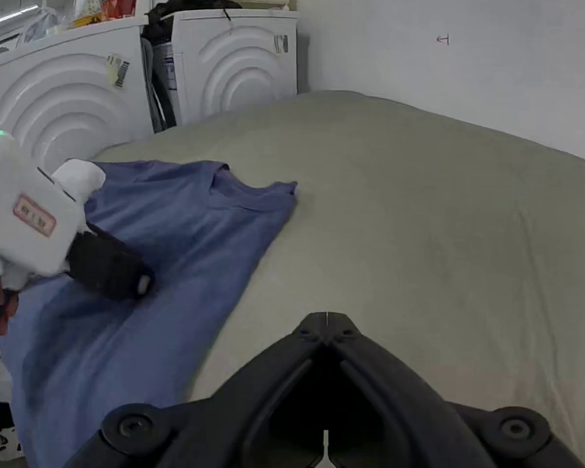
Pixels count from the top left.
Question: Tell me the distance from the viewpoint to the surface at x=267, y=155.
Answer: Looks like 497 millimetres.

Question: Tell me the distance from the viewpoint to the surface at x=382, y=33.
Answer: Looks like 822 millimetres.

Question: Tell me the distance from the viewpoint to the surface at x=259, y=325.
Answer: Looks like 227 millimetres.

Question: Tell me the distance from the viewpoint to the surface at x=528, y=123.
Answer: Looks like 618 millimetres.

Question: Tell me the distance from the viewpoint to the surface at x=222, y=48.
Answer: Looks like 772 millimetres.

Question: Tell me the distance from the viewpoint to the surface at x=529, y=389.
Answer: Looks like 139 millimetres.

